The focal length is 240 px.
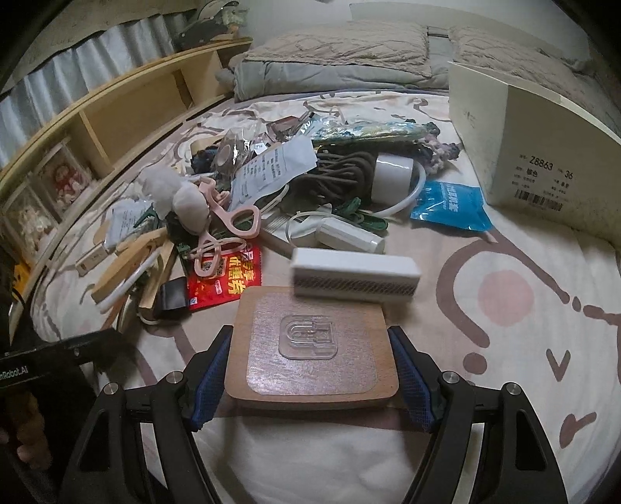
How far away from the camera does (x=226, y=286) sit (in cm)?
14.1

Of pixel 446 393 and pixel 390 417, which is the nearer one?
pixel 446 393

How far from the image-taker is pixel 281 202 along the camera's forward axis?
156 millimetres

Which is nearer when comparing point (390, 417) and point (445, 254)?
point (390, 417)

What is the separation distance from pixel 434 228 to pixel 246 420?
0.523 ft

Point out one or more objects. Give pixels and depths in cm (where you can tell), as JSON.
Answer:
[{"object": "clear adhesive hook", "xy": [309, 336]}, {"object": "rounded wooden board", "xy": [313, 394], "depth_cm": 8.1}]

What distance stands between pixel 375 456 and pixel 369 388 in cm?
3.5

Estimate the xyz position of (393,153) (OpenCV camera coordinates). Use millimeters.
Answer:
(60, -82, 148)

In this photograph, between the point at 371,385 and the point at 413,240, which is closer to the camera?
the point at 371,385

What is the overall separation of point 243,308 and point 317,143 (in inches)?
4.94

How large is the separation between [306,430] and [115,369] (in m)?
0.14

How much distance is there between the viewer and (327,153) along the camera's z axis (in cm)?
15.1

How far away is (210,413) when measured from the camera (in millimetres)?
69

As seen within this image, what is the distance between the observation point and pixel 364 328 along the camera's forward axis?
0.10m

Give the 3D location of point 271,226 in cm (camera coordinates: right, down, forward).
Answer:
(-2.4, -2.8, 15.3)

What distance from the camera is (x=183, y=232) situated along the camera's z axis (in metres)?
0.15

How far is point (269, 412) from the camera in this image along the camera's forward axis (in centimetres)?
9.7

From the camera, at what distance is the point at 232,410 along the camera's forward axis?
0.10 metres
